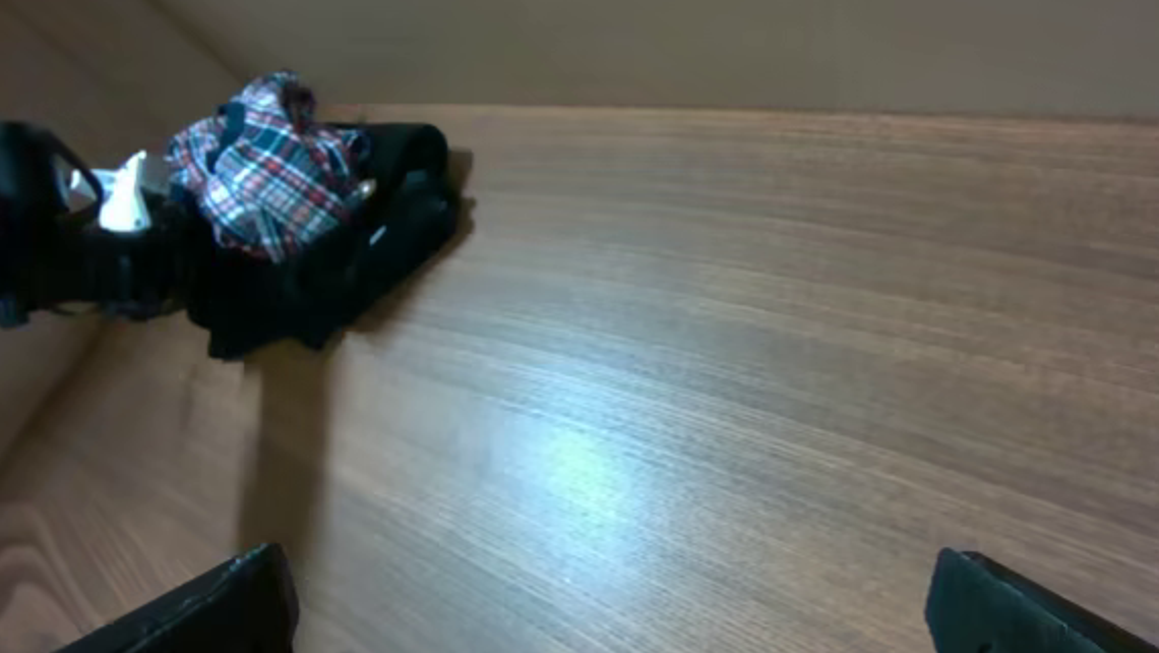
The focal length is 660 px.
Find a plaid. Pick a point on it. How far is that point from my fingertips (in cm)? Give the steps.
Where the fingertips would meet: at (626, 580), depth ≈ 9.5 cm
Plaid: at (275, 194), depth ≈ 53.2 cm
Ahead = object depth - fingertip depth = 53.2 - 9.5 = 43.7 cm
Right of the fingertips ≈ -28.5 cm
Down from the fingertips ≈ -15.2 cm
Distance = √(ahead² + right² + down²) = √(43.7² + (-28.5)² + (-15.2)²) = 54.3 cm
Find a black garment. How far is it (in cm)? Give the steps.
Pixel: (261, 302)
Edges: (208, 327), (445, 169)
Span in pixels = √((445 - 208)² + (327 - 169)²) = 285 px
Actual span ≈ 27.2 cm
Depth = focal length × actual span / span in pixels = 660 × 27.2 / 285 = 63.0 cm
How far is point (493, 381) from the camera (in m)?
0.492
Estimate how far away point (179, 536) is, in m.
0.561
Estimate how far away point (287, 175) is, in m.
0.536
